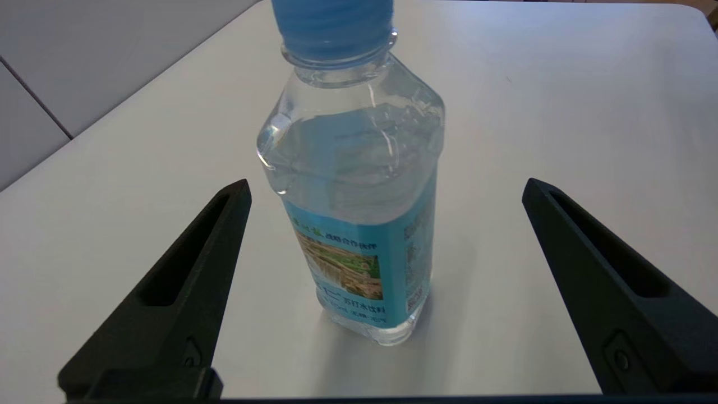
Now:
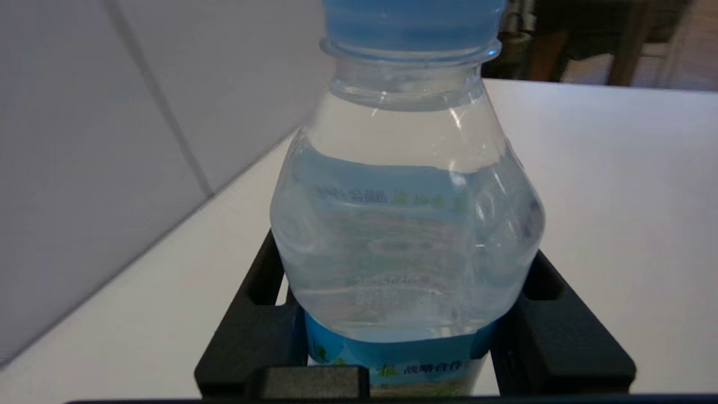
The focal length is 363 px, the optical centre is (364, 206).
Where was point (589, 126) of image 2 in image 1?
[478, 38]
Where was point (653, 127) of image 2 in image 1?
[537, 36]
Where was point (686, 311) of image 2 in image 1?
hidden
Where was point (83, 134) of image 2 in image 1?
out of view
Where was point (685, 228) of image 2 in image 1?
[548, 125]
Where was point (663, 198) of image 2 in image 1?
[534, 100]
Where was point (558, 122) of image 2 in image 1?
[450, 35]
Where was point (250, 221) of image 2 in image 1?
[117, 156]
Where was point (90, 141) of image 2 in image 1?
out of view
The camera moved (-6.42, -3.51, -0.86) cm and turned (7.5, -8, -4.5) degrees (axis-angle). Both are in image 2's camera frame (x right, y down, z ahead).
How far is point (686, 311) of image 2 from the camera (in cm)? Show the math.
In image 1: hidden, so can't triangulate
Estimated depth ≈ 24.9 cm
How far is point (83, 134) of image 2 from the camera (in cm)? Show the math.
In image 1: out of view, so can't triangulate
Estimated depth ≈ 30.2 cm
